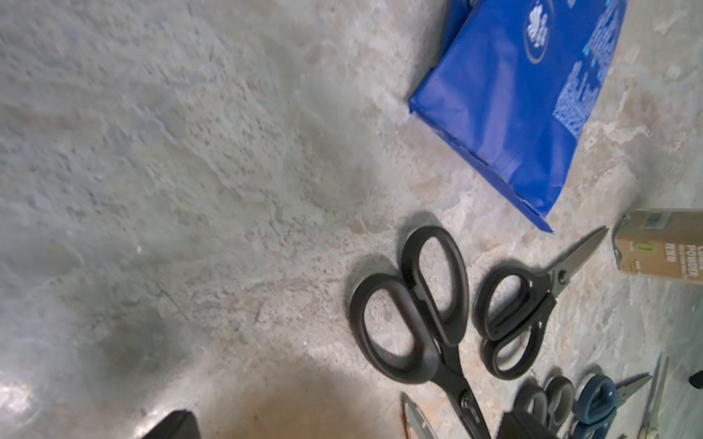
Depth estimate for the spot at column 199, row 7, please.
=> Roughly 11.3 centimeters.
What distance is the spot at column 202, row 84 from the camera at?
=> Roughly 11.4 centimeters.
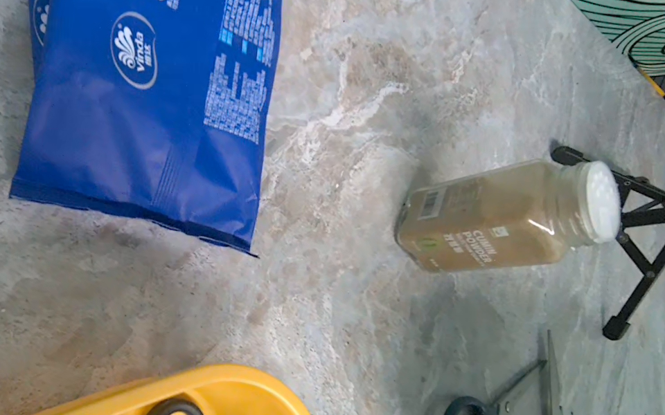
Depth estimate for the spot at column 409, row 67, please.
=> Roughly 37.0 centimeters.
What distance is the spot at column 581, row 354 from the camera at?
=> Roughly 50.8 centimeters.
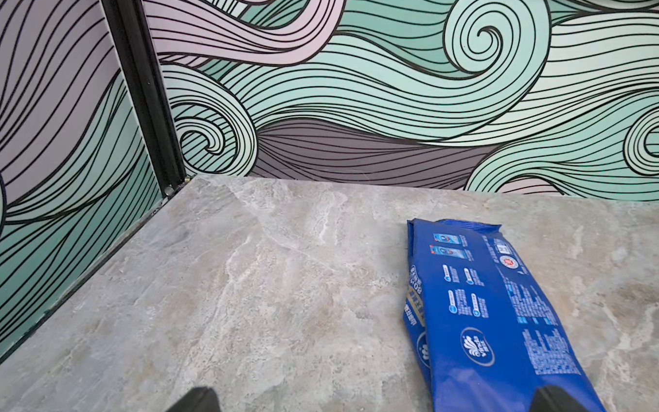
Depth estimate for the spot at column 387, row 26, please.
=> Roughly 41.9 centimeters.
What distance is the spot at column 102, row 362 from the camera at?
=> Roughly 25.9 centimeters.
